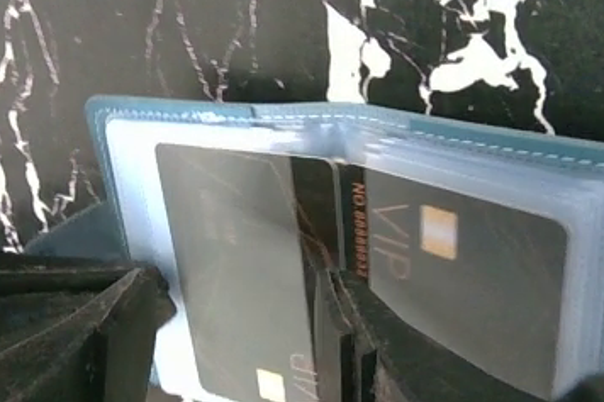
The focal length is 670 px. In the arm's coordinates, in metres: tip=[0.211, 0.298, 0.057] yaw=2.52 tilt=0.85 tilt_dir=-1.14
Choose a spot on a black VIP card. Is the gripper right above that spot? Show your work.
Black VIP card: at (467, 267)
Where the gripper would land: (306, 239)
Gap right in the picture ≈ 0.042 m
Gap up in the picture ≈ 0.010 m, ignoring height (the point only appears below the landing spot because of the viewpoint)
Picture right, in the arm's axes = (cos(yaw), sin(yaw)) = (cos(2.52), sin(2.52)) = (-0.813, 0.582)
Picture up, in the arm's axes = (-sin(yaw), cos(yaw)) = (-0.582, -0.813)
Move = gap right × picture right + gap up × picture up = 0.042 × (-0.813, 0.582) + 0.010 × (-0.582, -0.813) = (-0.040, 0.016) m
Goal = tip + move = (0.211, 0.298) + (-0.040, 0.016) = (0.171, 0.314) m
Distance to move = √((-0.040)² + 0.016²) = 0.043 m
Lined up (within 0.02 m)? 0.043 ≥ 0.02, so no
